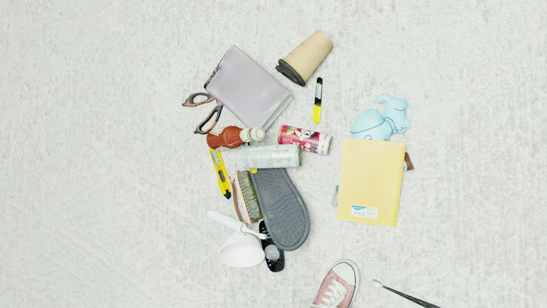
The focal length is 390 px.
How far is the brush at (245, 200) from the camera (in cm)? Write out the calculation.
Edge pixels: (237, 170), (252, 223)
Real span parallel to the image plane ≈ 14.4 cm
Apparent span = √((252 - 237)² + (223 - 170)²) = 55 px
Distance from the camera = focal length · real span / apparent span = 390 · 14.4 / 55 = 102.1 cm
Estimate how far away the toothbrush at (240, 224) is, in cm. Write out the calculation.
Edge pixels: (206, 212), (265, 238)
Real span parallel to the image plane ≈ 16.5 cm
Apparent span = √((265 - 206)² + (238 - 212)²) = 64 px
Distance from the camera = focal length · real span / apparent span = 390 · 16.5 / 64 = 100.5 cm
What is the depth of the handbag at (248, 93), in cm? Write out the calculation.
Edge pixels: (217, 65), (279, 115)
Real span parallel to the image plane ≈ 20.7 cm
Apparent span = √((279 - 217)² + (115 - 65)²) = 80 px
Distance from the camera = focal length · real span / apparent span = 390 · 20.7 / 80 = 100.9 cm
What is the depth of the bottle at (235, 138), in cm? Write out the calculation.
Edge pixels: (207, 142), (264, 130)
Real span parallel to the image plane ≈ 15.1 cm
Apparent span = √((264 - 207)² + (142 - 130)²) = 58 px
Distance from the camera = focal length · real span / apparent span = 390 · 15.1 / 58 = 101.5 cm
